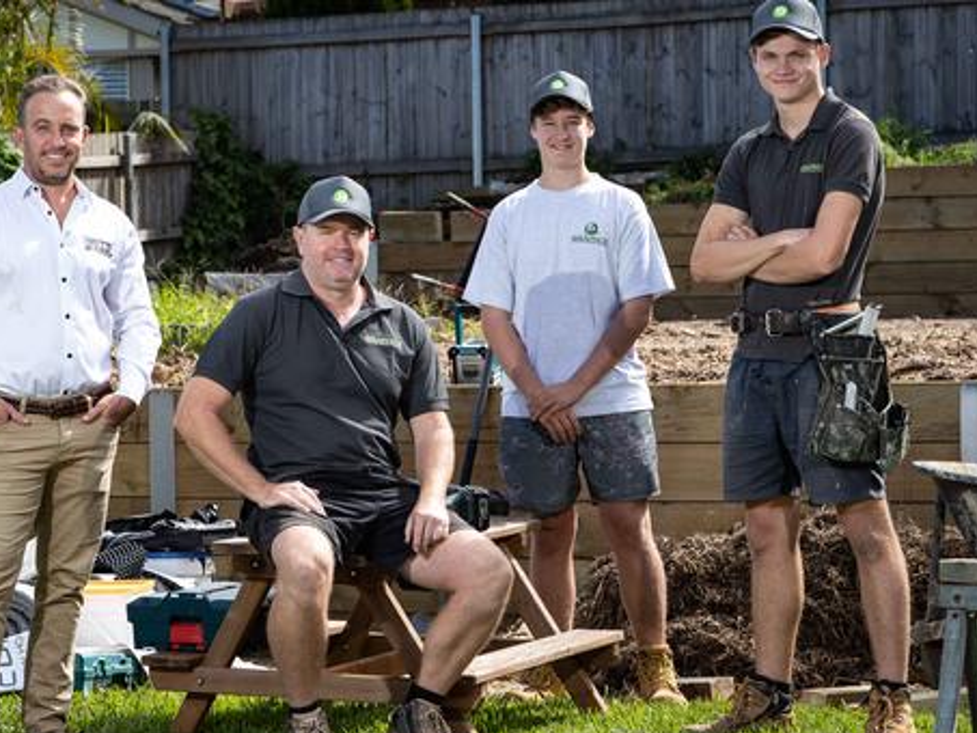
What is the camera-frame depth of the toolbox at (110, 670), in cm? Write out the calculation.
Edges: (73, 674), (145, 669)
Physical size across the view ≈ 24.4 cm
Size in pixels = √((145 − 73)² + (674 − 669)²) = 72 px
Focal length ≈ 2350 px
Depth = focal length × physical size / size in pixels = 2350 × 24.4 / 72 = 796.4 cm
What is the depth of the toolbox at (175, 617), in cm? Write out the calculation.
Edges: (126, 611), (237, 596)
Physical size across the view ≈ 35.4 cm
Size in pixels = √((237 − 126)² + (611 − 596)²) = 112 px
Depth = focal length × physical size / size in pixels = 2350 × 35.4 / 112 = 742.8 cm
